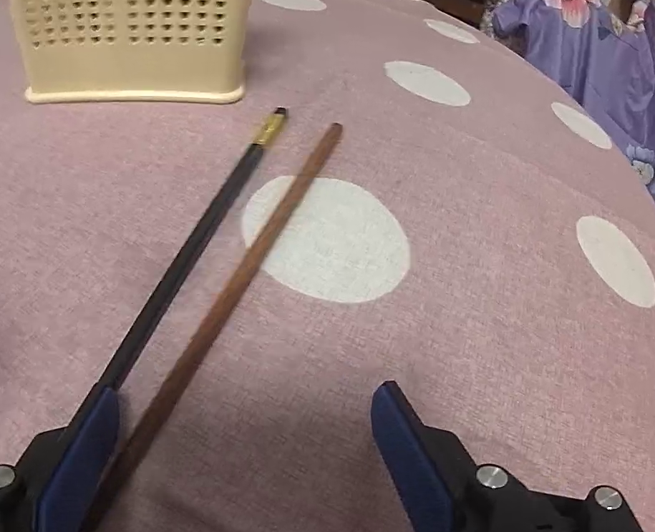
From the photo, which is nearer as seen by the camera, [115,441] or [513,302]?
[115,441]

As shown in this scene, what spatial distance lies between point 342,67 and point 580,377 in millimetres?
249

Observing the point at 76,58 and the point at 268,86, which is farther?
the point at 268,86

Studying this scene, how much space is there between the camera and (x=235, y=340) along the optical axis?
138mm

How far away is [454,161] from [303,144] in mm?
89

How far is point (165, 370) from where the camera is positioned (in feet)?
0.408

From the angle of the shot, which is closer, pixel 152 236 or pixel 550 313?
pixel 152 236

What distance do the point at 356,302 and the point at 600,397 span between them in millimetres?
118

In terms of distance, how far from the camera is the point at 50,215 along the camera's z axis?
0.152 metres

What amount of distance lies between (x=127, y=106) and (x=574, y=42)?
75.6 centimetres

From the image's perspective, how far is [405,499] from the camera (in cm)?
9.0

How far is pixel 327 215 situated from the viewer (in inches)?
7.33

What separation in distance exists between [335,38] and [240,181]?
21.9 centimetres

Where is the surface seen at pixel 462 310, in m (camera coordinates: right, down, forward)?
(0.054, 0.017, 0.169)

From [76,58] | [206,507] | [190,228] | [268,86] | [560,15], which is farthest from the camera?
[560,15]

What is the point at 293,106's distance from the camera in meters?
0.240

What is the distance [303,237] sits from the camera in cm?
17.4

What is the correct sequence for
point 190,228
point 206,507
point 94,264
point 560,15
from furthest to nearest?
point 560,15
point 190,228
point 94,264
point 206,507

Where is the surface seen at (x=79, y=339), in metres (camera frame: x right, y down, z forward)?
(-0.079, 0.024, 0.123)

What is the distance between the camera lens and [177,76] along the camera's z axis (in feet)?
0.700

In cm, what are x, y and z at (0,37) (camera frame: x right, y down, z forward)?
(-26.7, -20.3, 26.0)

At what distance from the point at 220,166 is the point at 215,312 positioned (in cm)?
8.0

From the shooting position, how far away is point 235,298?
5.78 inches
